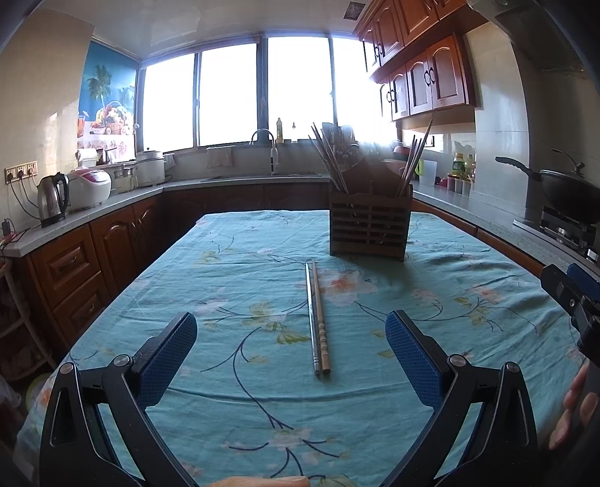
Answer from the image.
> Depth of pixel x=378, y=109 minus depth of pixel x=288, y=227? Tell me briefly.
With pixel x=288, y=227 set to zero depth, pixel x=378, y=109 sits at 1.09m.
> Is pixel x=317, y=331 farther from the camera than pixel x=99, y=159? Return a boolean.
False
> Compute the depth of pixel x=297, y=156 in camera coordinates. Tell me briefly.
Pixel x=297, y=156 sits 1.78m from the camera.
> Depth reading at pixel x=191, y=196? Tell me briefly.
The camera's distance to pixel x=191, y=196 comes out to 1.38m.
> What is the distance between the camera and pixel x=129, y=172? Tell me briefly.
The photo places pixel x=129, y=172 at a depth of 1.41m.
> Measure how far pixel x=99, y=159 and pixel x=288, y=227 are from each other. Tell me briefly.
The distance of pixel x=99, y=159 from pixel x=288, y=227 is about 1.68m.
